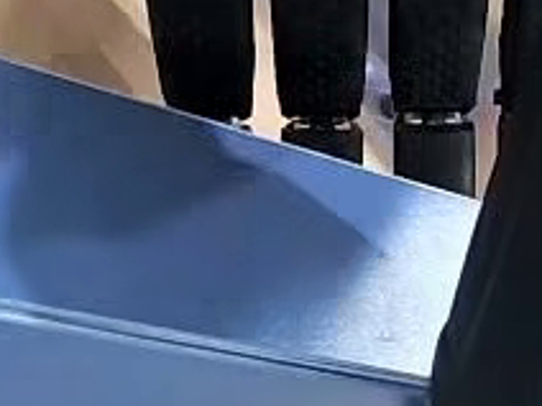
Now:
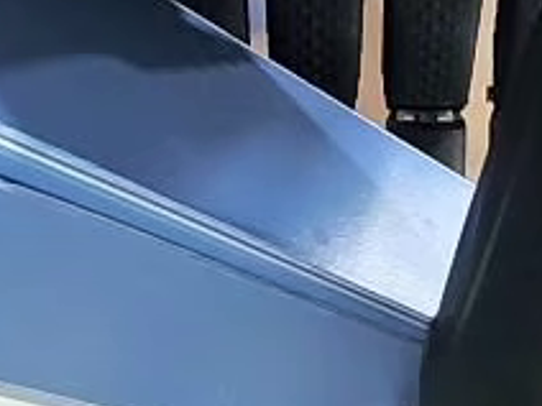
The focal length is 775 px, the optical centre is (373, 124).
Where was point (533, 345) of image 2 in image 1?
on the gripper
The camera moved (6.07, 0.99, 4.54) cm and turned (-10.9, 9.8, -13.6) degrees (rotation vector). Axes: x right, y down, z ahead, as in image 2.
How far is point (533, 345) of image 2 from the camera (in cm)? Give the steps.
In image 1: it moves with the camera, so can't triangulate
Estimated depth ≈ 6.8 cm
